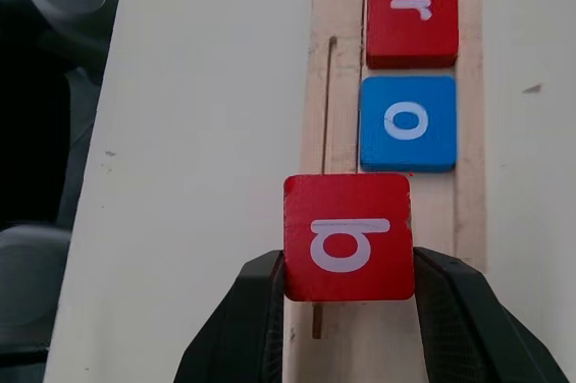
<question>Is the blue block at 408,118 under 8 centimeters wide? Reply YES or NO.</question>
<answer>YES.</answer>
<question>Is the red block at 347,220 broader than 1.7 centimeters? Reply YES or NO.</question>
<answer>YES.</answer>
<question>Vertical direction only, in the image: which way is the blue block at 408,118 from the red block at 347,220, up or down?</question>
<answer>Up.</answer>
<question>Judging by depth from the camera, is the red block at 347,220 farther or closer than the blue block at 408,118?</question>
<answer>Closer.</answer>
